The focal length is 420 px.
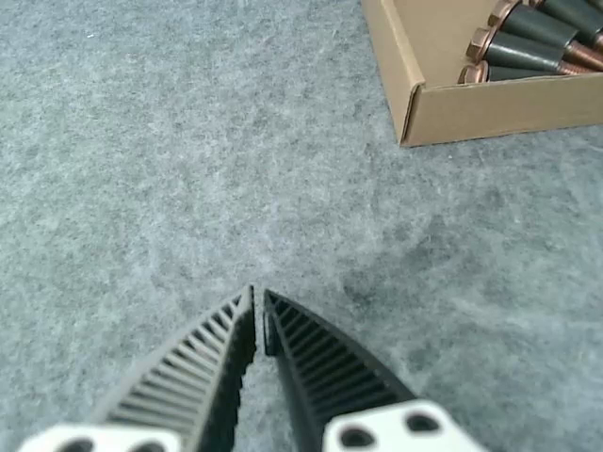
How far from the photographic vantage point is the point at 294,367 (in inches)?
3.76

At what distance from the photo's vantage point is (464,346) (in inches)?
6.13

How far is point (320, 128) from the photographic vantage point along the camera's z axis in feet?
0.651

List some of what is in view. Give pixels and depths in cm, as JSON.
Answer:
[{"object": "box", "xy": [470, 108], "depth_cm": 18.0}]

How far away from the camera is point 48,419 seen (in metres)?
0.160

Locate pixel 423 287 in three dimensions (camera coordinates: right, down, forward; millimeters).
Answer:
(48, 23, 165)

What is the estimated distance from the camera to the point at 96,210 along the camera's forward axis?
0.193 m

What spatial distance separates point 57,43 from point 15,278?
134mm

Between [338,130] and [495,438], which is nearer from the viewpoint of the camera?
[495,438]

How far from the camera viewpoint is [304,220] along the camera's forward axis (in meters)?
0.179

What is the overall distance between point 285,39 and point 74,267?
0.151m

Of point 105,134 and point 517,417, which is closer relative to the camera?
point 517,417

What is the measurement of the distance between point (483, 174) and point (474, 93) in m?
0.034

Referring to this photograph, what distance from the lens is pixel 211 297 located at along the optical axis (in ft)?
0.563

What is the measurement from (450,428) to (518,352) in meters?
0.095

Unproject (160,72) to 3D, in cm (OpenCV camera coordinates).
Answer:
(-7.2, -8.1, 22.0)

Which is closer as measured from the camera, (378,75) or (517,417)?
(517,417)

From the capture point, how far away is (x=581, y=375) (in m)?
0.148
